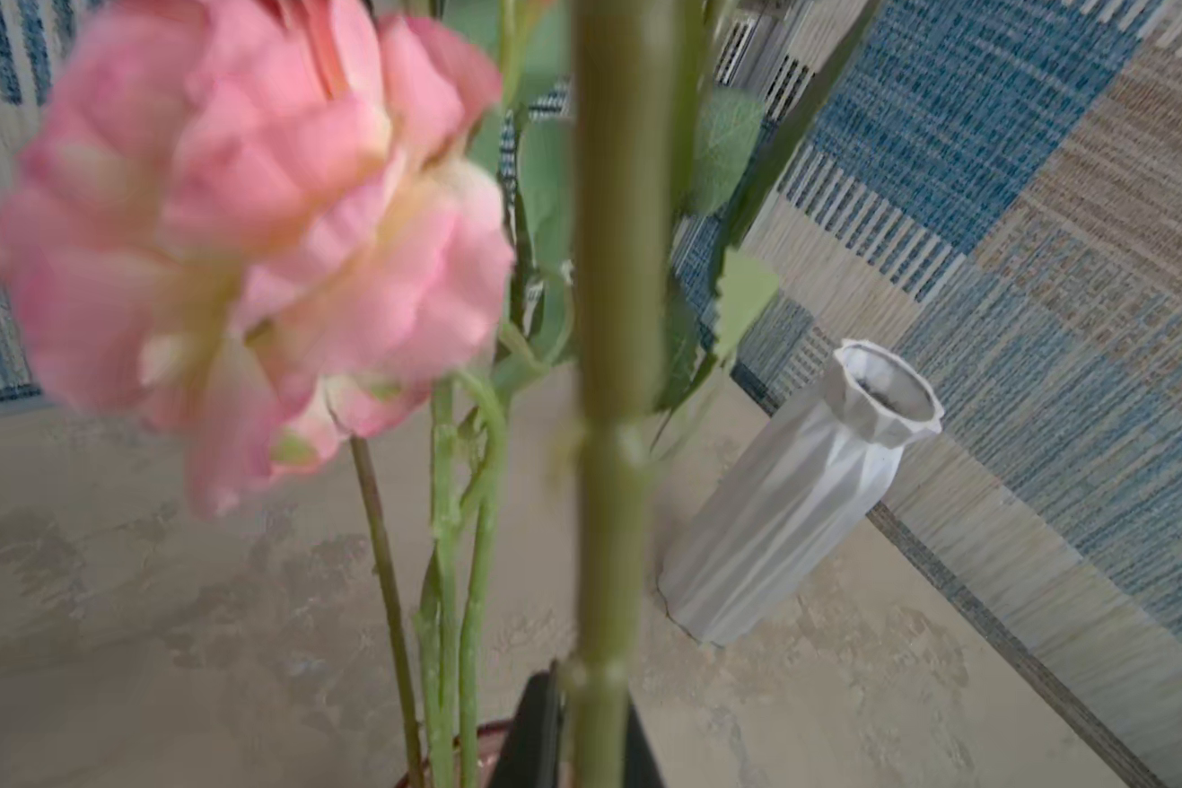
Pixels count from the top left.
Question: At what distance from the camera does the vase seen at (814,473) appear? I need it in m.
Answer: 0.362 m

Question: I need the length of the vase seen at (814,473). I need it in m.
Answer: 0.246 m

